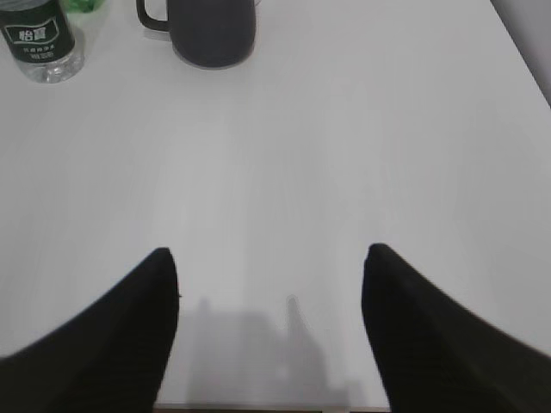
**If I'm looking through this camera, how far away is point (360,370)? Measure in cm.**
around 27.0 centimetres

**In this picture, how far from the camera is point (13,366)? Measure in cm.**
around 6.8 centimetres

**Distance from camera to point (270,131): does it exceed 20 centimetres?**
yes

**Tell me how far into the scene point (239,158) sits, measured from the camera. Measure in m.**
around 0.363 metres

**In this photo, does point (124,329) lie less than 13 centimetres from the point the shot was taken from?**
yes

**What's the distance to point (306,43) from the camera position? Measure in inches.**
around 18.1 inches

